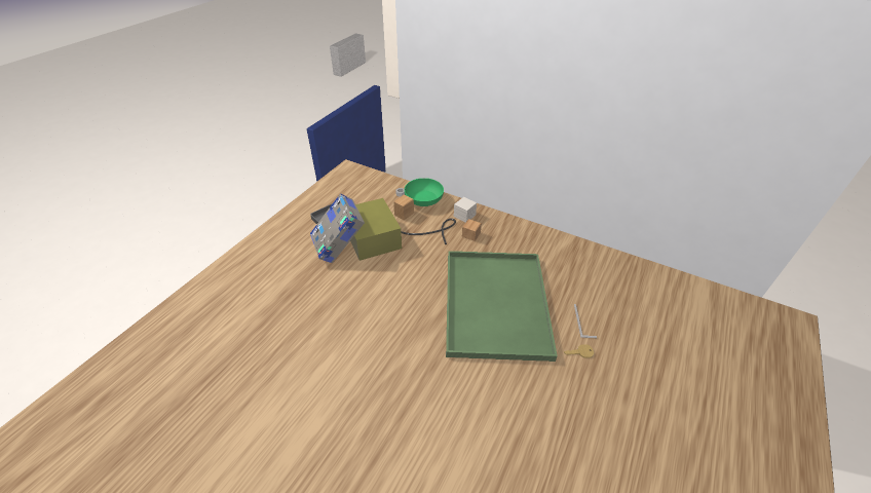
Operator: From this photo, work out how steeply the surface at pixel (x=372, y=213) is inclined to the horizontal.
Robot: approx. 0°
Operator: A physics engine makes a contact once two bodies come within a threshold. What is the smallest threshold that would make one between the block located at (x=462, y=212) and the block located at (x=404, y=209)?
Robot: approx. 85mm
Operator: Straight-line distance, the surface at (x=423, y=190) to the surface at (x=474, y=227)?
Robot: approx. 184mm
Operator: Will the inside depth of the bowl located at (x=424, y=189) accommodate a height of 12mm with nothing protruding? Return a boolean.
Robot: true
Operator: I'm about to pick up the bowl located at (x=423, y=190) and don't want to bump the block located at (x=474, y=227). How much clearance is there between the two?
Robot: approx. 89mm
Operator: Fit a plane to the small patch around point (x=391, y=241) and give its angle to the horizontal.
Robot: approx. 90°
